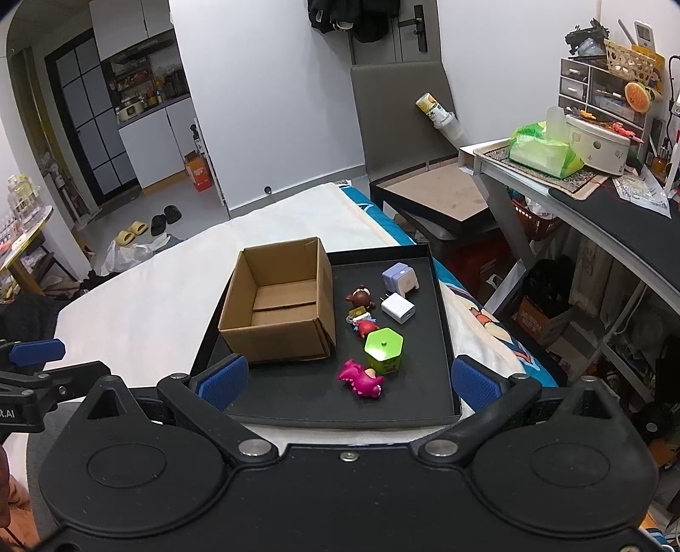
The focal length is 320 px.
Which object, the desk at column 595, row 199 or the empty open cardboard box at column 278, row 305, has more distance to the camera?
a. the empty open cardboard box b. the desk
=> a
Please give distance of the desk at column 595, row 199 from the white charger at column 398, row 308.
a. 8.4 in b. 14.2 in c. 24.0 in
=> b
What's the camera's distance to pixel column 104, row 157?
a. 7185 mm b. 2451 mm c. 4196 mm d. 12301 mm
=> b
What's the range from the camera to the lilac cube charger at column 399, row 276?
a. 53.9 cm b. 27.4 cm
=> a
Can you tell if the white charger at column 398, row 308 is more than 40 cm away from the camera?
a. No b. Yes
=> b
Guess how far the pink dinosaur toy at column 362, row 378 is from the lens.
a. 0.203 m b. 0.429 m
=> b
